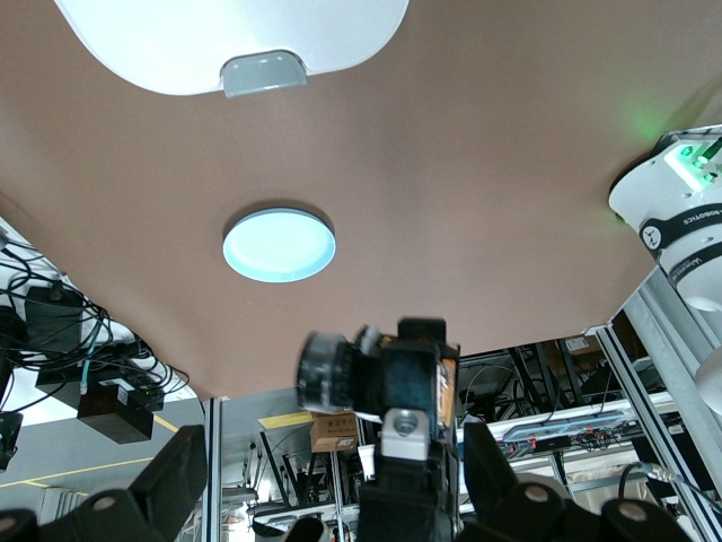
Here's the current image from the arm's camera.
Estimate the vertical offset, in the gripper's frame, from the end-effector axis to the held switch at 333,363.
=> Down: 2.9 cm
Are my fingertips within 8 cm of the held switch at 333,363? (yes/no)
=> No
